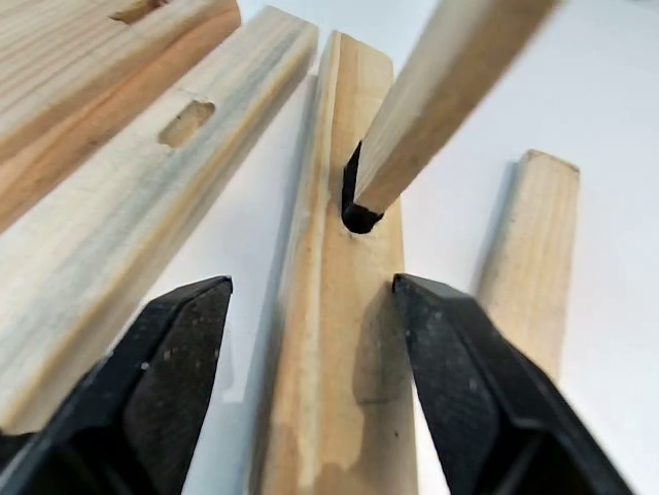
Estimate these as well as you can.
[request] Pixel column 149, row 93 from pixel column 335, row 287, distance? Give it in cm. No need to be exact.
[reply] 13
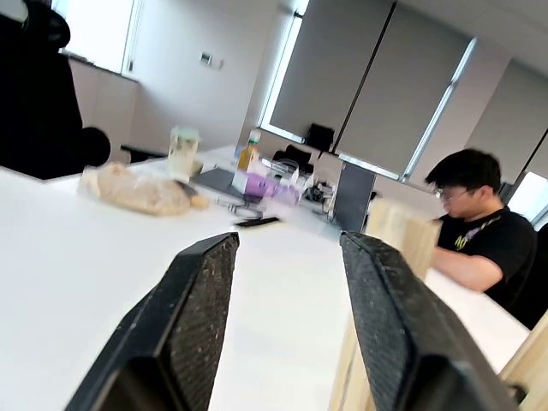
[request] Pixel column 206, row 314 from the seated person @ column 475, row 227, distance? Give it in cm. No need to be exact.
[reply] 119
